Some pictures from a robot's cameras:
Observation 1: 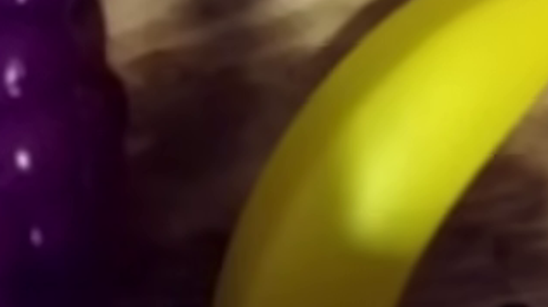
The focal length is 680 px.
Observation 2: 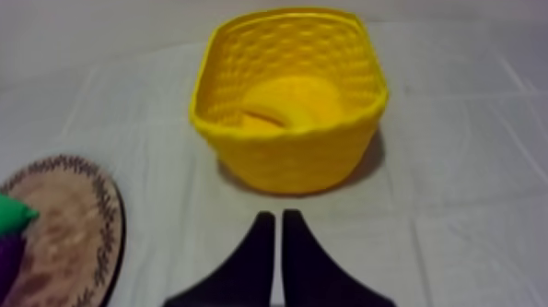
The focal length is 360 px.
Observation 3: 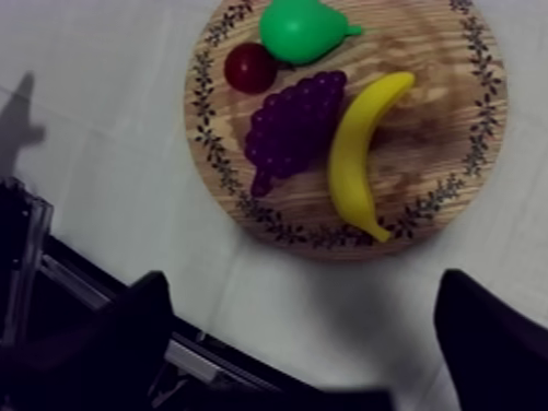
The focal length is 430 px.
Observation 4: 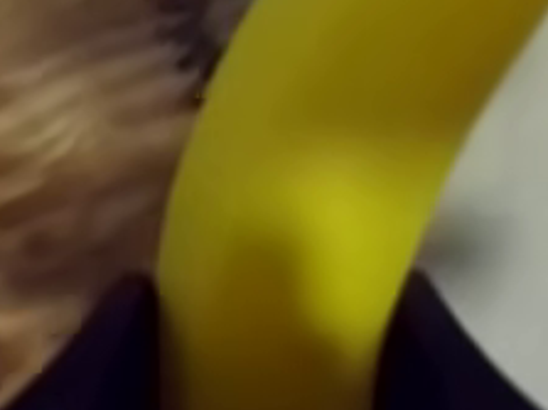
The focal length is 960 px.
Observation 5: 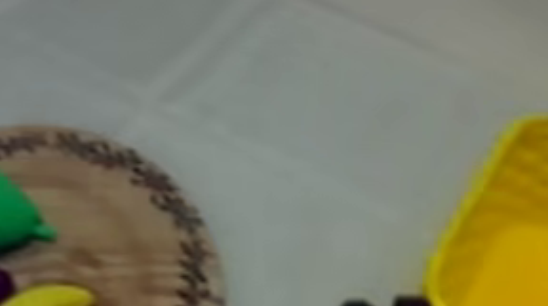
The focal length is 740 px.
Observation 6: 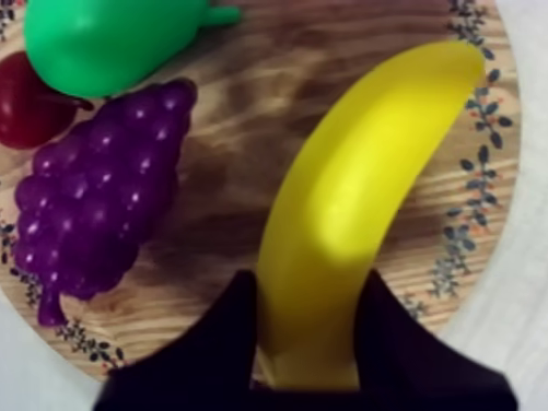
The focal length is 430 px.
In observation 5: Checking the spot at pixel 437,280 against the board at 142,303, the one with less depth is the spot at pixel 437,280.
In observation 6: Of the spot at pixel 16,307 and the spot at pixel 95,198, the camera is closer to the spot at pixel 95,198.
